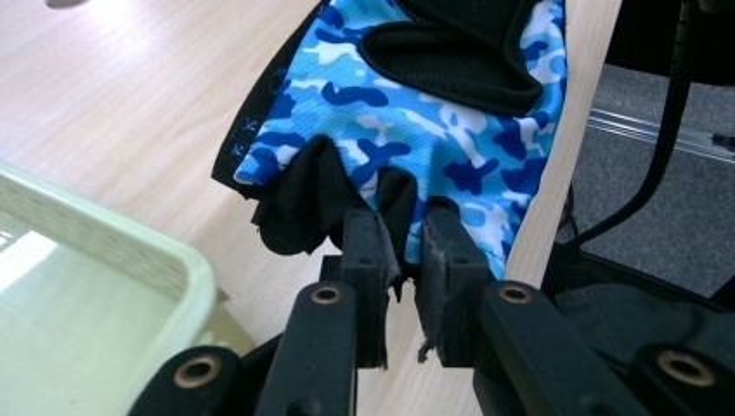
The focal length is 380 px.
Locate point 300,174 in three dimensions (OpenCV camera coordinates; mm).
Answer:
(-17, -9, 97)

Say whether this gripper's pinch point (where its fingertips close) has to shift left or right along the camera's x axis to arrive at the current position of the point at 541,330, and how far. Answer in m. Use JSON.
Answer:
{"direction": "right", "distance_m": 0.017}

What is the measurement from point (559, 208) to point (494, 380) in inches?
7.42

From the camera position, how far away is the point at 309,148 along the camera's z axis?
0.315 feet

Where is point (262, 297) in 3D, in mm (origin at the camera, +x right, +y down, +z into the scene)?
(-56, 48, 202)

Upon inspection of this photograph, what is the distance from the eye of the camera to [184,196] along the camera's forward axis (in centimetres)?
24.0

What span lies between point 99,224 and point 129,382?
8.8 centimetres

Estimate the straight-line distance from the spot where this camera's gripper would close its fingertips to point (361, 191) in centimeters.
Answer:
2.2

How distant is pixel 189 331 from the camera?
11.0cm

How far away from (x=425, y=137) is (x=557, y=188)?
0.175 meters

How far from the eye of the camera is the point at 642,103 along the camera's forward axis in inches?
52.33

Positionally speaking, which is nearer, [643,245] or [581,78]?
[581,78]

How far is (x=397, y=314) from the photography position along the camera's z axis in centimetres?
19.5

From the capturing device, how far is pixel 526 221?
22.2 cm

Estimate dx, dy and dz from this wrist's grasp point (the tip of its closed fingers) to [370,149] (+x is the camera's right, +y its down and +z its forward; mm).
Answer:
(-9, -22, -16)

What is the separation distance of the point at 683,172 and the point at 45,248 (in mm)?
1496

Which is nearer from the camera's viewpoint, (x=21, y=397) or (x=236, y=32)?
(x=21, y=397)

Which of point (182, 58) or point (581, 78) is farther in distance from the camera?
point (182, 58)

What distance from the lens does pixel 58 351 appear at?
18.9 centimetres

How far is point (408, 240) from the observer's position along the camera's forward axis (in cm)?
9.2

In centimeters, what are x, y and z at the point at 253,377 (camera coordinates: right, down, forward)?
(-1.8, 2.7, 6.0)

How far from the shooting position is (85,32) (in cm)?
35.0

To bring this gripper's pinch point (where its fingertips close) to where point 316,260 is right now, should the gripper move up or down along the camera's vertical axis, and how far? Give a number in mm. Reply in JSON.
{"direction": "down", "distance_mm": 22}

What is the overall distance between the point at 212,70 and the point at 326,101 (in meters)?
0.262

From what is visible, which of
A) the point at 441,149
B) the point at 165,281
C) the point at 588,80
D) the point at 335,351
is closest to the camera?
the point at 335,351

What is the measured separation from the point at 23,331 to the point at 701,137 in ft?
5.452

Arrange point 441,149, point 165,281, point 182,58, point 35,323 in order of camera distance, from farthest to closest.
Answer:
1. point 182,58
2. point 35,323
3. point 165,281
4. point 441,149
